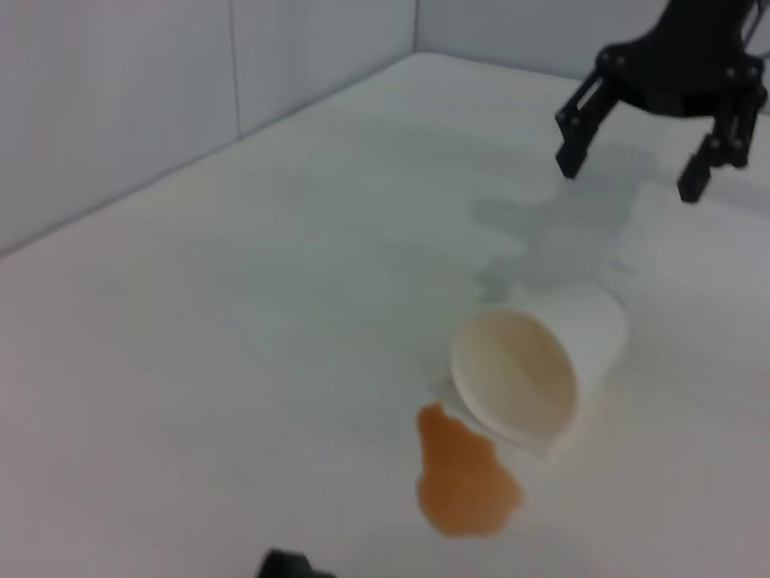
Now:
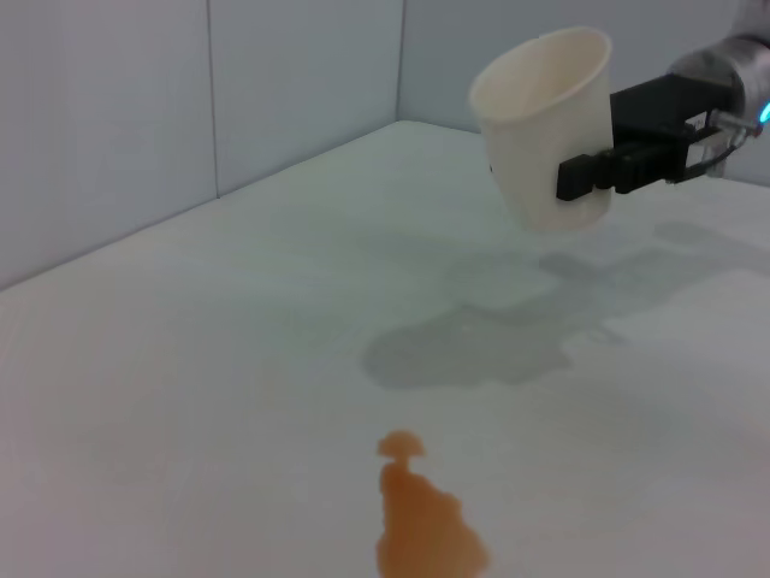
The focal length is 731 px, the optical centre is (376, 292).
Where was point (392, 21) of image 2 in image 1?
out of view
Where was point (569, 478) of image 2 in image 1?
[598, 418]
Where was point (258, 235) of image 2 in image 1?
[282, 178]
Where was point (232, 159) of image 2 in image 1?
[253, 99]
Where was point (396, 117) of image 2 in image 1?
[414, 48]
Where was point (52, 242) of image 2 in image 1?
[83, 189]
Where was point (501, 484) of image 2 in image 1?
[532, 425]
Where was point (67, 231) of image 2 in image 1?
[97, 178]
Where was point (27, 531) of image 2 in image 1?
[88, 474]
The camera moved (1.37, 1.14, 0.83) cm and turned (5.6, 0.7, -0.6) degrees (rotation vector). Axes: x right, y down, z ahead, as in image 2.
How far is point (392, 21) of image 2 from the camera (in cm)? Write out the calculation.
In image 1: out of view, so can't triangulate
Estimated depth ~ 89.0 cm
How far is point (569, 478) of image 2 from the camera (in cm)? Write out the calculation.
In image 1: (598, 418)
Lens distortion: small
Without the rotation = (598, 418) rotated by (-5.6, -0.7, 0.6) degrees = (591, 495)
Disparity in x = 591 - 569 = 22 px
Pixels from centre = 591 - 376 = 215 px
Depth = (focal length * move right - pixels from centre * move ahead) / disparity = (731 * 1.37 - 215 * 0.83) / 22 = (1001.47 - 178.45) / 22 = 823.02 / 22 = 37.4 cm
